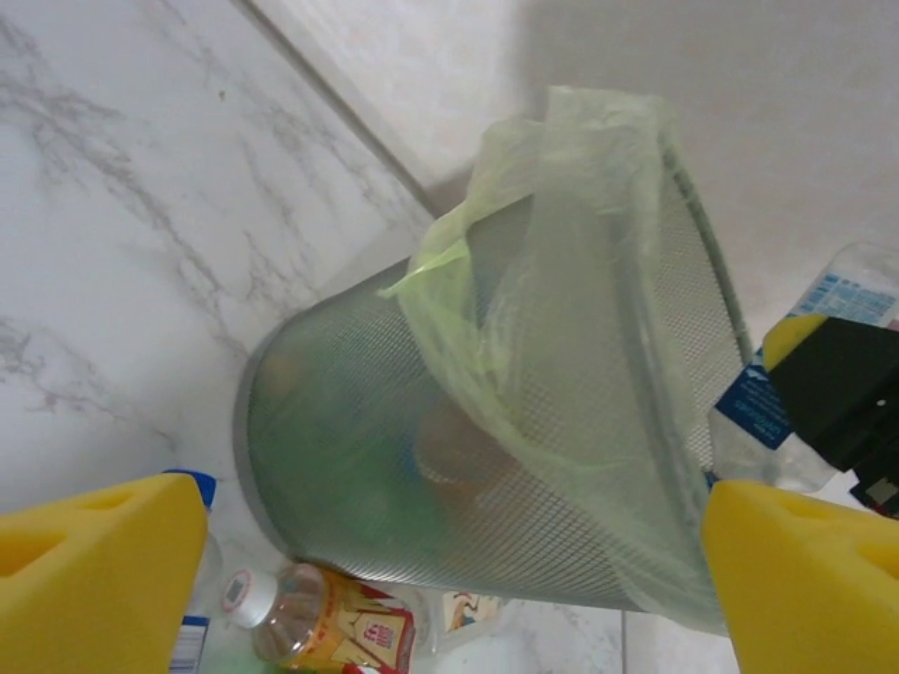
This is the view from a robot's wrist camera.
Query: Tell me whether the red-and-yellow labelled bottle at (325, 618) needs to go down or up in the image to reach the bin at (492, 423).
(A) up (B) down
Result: A
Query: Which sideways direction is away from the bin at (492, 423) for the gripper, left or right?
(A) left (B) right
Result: A
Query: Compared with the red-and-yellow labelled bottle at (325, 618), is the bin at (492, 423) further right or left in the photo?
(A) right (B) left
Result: A
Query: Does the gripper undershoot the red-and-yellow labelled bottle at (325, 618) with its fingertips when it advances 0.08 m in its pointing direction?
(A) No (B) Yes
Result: B
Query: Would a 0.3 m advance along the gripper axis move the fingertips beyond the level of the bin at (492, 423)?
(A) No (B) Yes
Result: B
